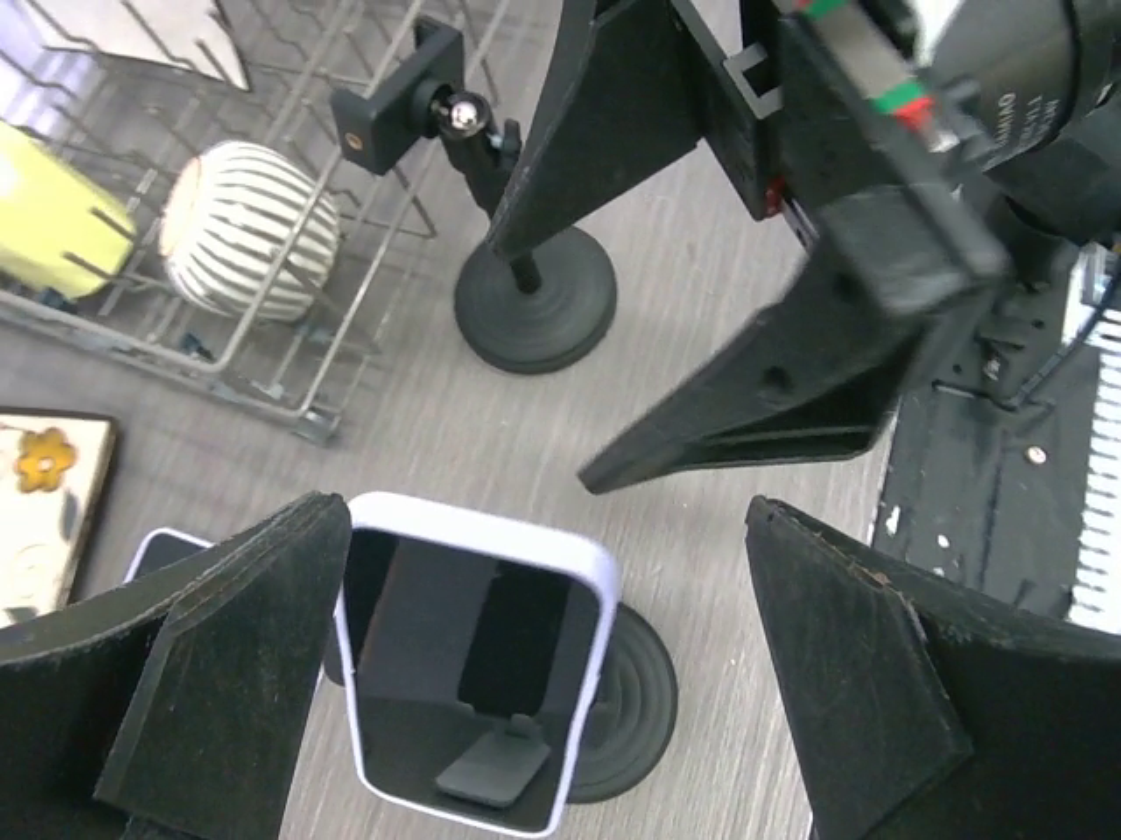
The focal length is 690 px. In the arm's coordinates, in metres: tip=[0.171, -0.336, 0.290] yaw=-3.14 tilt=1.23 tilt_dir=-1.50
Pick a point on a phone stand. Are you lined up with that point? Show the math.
Phone stand: at (535, 314)
Where the gripper would land, going straight down: (562, 526)
Error right in the image: about -0.056 m
Error up in the image: about 0.186 m
Image right, in the arm's axes = (cos(yaw), sin(yaw)) = (cos(-3.14), sin(-3.14)) = (-1.000, -0.002)
Image up, in the arm's axes = (-sin(yaw), cos(yaw)) = (0.002, -1.000)
Move = error right * image right + error up * image up = -0.056 * (-1.000, -0.002) + 0.186 * (0.002, -1.000) = (0.056, -0.186) m
New position = tip + move = (0.171, -0.336) + (0.056, -0.186) = (0.227, -0.522) m
Length of the move = sqrt(0.056^2 + (-0.186)^2) = 0.194 m
Lined up (within 0.02 m)? 0.194 >= 0.02, so no
